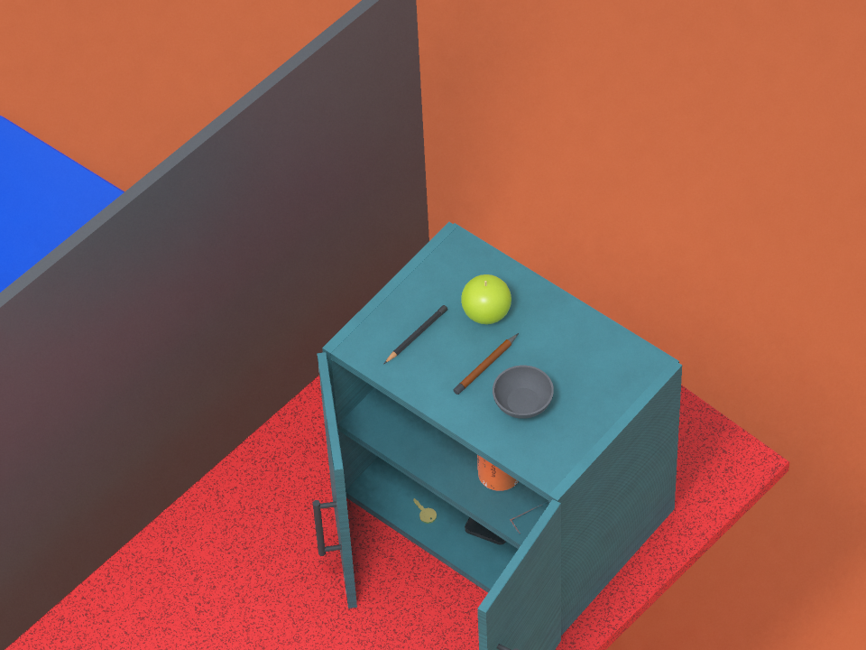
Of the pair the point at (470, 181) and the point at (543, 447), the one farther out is the point at (470, 181).
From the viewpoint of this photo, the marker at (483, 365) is 4.62 m away.
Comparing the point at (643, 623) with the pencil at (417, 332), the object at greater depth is the point at (643, 623).
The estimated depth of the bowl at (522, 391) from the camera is 4.60 m.
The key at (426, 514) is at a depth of 4.93 m.
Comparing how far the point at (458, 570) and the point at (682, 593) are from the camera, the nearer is the point at (458, 570).
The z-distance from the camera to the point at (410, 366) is 4.64 m.
